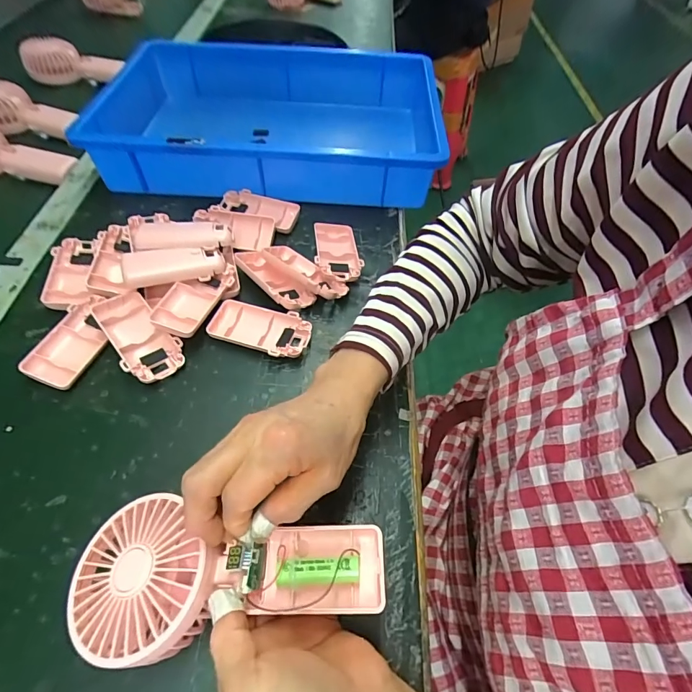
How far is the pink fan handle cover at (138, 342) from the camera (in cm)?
37.7
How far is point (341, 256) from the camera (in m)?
0.450
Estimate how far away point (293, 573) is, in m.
0.226
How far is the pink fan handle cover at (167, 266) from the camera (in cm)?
40.0
